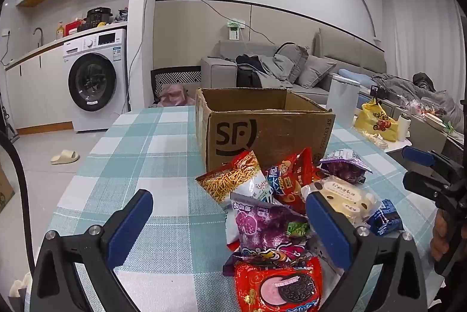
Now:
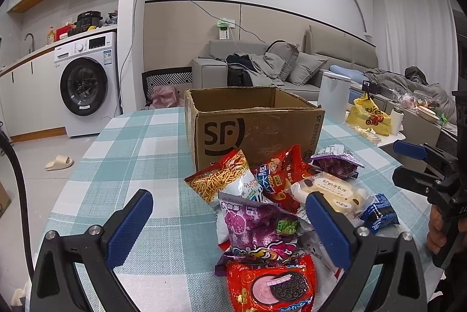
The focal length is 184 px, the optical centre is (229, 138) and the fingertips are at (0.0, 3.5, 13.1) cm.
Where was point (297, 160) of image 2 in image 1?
[308, 163]
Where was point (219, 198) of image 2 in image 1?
[231, 198]
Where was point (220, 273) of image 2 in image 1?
[228, 273]
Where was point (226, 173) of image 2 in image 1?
[238, 173]
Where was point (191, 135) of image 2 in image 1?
[202, 135]
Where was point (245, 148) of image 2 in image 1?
[256, 149]
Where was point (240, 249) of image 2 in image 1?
[250, 250]
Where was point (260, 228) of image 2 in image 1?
[271, 229]
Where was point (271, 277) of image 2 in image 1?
[279, 278]
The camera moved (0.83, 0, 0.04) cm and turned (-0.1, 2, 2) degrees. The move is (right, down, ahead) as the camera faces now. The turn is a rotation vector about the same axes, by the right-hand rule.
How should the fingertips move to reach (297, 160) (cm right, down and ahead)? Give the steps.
Match in image 1: (308, 163)
Lens distortion: small
With the camera's turn undone = (308, 163) rotated by (0.1, -2, -2) degrees = (301, 160)
Parallax in x = 301 − 297 = 4 px, too small to triangulate
Depth ≈ 24.5 cm
Right of the camera ≈ 9.6 cm
Down from the camera ≈ 3.1 cm
Offset = (right, down, depth) − fingertips = (9.6, 3.1, 24.5) − (0.0, 3.5, 13.1) = (9.6, -0.4, 11.4) cm
Between the fingers? no
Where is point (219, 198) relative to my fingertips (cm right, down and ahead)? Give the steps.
Match in image 1: (231, 198)
Lens distortion: small
With the camera's turn undone = (231, 198) rotated by (0.1, -2, -2) degrees = (227, 198)
Parallax in x = 227 − 219 = 8 px, too small to triangulate
Depth ≈ 18.9 cm
Right of the camera ≈ -1.1 cm
Down from the camera ≈ 6.4 cm
Offset = (right, down, depth) − fingertips = (-1.1, 6.4, 18.9) − (0.0, 3.5, 13.1) = (-1.1, 2.9, 5.8) cm
Between the fingers? no
